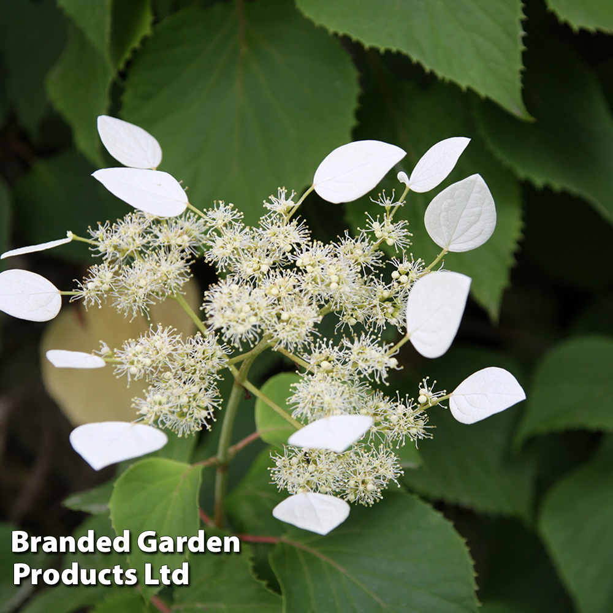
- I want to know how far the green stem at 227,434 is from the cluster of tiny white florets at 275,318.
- Approx. 7.0 cm.
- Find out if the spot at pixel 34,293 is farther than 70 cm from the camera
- No.
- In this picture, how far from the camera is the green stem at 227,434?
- Approx. 33.9 cm.
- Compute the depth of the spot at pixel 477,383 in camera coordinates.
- Approx. 29.5 cm.
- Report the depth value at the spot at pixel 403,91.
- Approx. 47.3 cm.
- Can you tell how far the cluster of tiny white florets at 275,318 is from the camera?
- Approx. 29.1 cm.
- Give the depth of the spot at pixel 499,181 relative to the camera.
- Approx. 46.7 cm.
